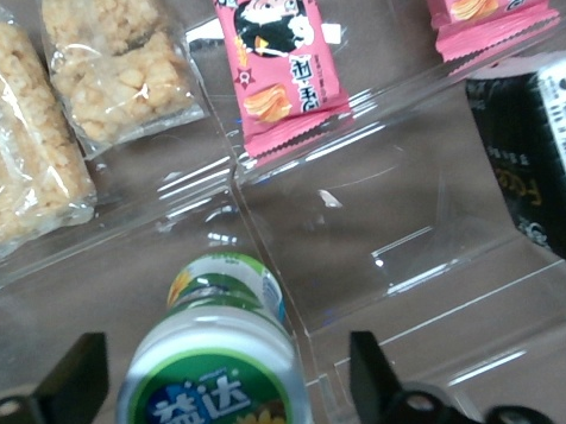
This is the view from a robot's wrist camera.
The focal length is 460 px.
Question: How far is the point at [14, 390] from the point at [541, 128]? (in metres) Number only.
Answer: 0.339

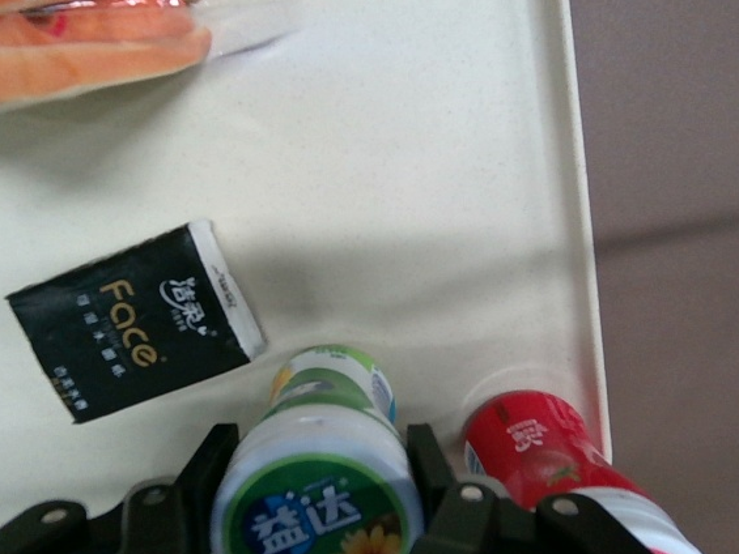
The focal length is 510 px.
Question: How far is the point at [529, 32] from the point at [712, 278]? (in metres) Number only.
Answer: 0.119

